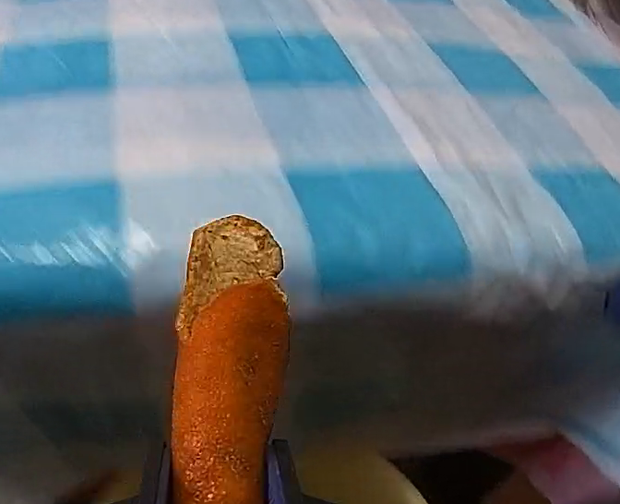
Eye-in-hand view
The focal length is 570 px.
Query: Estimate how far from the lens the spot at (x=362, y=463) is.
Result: From the lens, the spot at (x=362, y=463) is about 32.4 cm away.
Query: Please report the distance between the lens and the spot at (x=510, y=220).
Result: Looking through the camera, the spot at (x=510, y=220) is about 20.8 cm away.
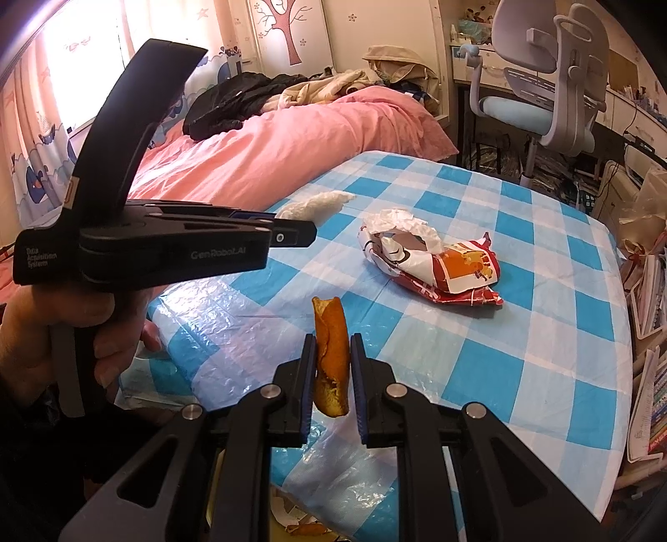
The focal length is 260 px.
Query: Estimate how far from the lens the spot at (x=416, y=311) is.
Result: From the lens, the spot at (x=416, y=311) is about 20.5 cm away.
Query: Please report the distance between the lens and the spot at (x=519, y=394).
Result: Looking through the camera, the spot at (x=519, y=394) is about 13.4 cm away.
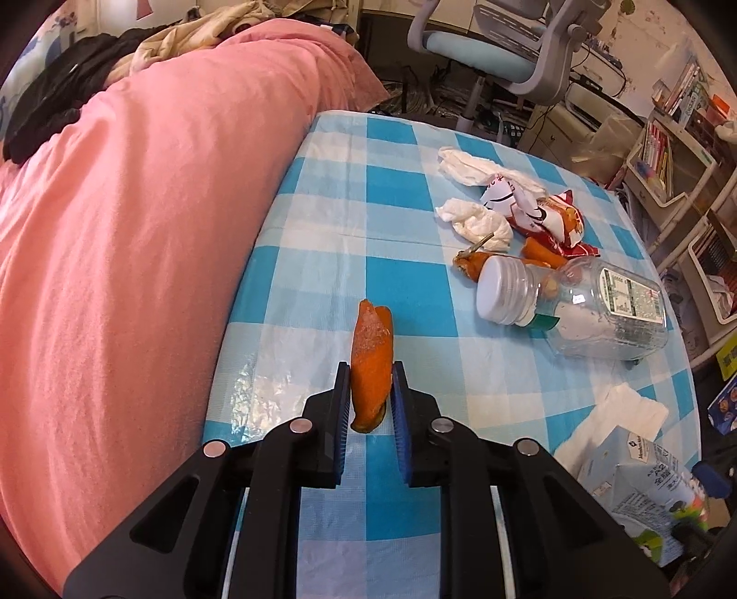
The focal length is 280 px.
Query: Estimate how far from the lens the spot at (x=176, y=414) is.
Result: From the lens, the spot at (x=176, y=414) is about 10.0 cm away.
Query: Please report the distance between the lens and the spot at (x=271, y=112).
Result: Looking through the camera, the spot at (x=271, y=112) is about 21.9 cm away.
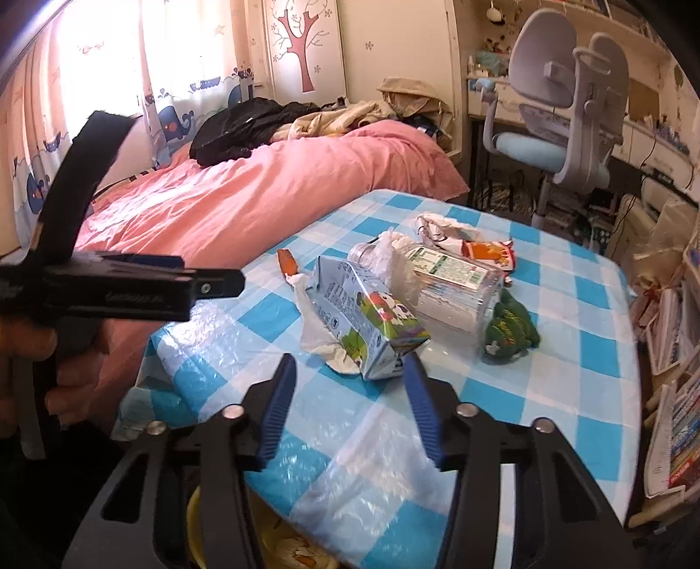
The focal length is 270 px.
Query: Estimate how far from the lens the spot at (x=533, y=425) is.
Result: From the lens, the spot at (x=533, y=425) is about 6.3 cm away.
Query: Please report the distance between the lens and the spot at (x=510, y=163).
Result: Looking through the camera, the spot at (x=510, y=163) is about 131.6 cm away.
